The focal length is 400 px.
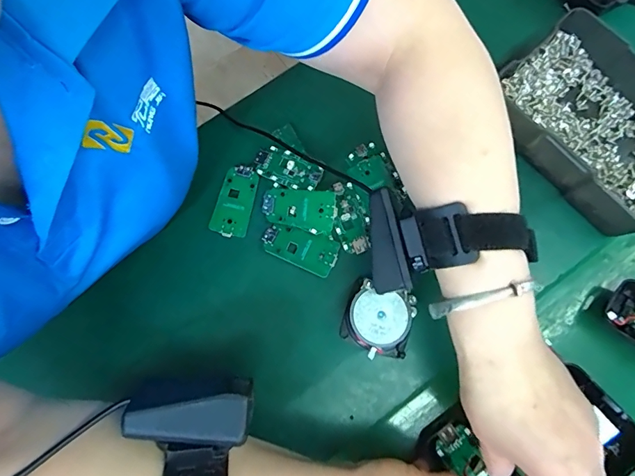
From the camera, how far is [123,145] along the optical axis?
247 millimetres

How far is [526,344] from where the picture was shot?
228 mm

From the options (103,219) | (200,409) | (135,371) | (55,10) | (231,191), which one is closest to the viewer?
(55,10)

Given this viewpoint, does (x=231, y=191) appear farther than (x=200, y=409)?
Yes

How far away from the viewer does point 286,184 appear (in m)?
0.35

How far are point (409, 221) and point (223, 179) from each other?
0.18 metres

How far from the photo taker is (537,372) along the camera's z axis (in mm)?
226

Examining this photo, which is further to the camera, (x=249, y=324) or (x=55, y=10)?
(x=249, y=324)

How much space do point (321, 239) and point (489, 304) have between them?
15.4cm

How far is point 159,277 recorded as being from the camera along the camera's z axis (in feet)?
1.17

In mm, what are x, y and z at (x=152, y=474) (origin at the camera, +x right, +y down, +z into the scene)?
(-90, 128, 235)

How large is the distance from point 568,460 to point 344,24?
257mm

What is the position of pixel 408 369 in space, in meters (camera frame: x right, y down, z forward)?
(0.071, 0.101, 0.325)

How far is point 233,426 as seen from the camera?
23.4 centimetres

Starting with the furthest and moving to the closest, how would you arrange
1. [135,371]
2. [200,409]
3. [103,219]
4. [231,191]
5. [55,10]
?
[231,191] > [135,371] > [103,219] > [200,409] > [55,10]

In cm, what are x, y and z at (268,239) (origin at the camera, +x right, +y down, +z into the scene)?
(-4.2, 0.0, 34.6)

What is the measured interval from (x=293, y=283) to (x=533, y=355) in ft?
0.59

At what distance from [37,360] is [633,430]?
1.368 feet

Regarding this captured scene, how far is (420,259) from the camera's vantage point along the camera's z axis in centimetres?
26.4

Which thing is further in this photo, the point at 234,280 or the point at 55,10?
the point at 234,280

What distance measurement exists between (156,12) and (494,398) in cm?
27.1

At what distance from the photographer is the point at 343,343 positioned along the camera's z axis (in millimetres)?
326

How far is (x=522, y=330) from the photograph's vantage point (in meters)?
0.23
